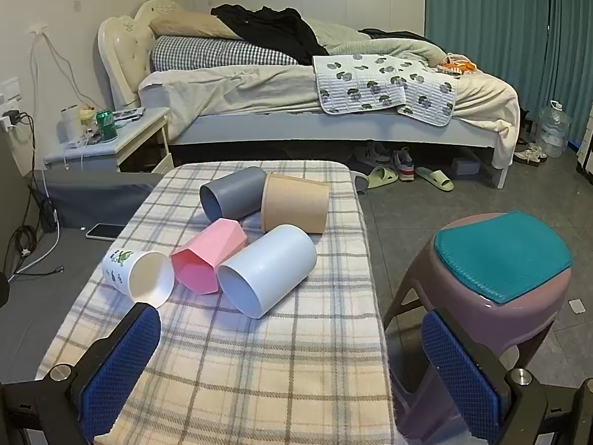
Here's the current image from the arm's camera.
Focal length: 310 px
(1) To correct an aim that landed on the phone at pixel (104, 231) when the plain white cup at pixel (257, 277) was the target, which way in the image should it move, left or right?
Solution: right
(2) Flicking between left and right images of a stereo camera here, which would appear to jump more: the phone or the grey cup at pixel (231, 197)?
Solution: the grey cup
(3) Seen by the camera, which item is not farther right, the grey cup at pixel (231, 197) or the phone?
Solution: the phone
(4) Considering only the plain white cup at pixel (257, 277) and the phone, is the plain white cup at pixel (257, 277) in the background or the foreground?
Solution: the foreground
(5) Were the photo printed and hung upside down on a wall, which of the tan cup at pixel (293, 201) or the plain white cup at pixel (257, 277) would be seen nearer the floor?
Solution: the tan cup
